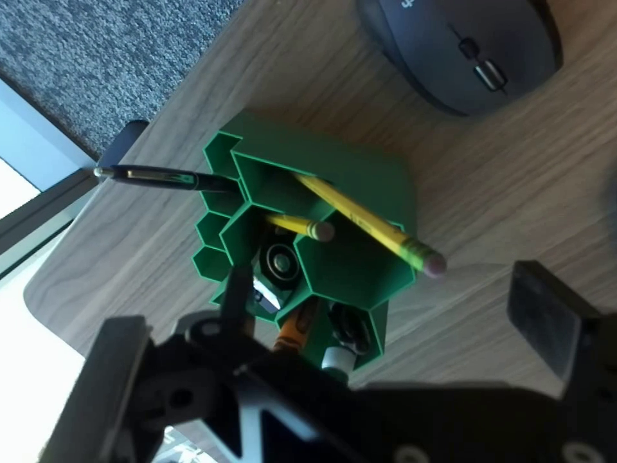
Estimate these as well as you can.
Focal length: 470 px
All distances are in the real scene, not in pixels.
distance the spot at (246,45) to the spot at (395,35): 9.2 cm
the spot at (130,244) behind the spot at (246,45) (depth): 9.2 cm
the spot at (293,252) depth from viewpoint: 24.6 cm
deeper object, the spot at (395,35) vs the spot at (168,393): The spot at (395,35)
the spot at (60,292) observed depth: 40.5 cm
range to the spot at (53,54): 108.4 cm
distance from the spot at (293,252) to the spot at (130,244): 17.1 cm
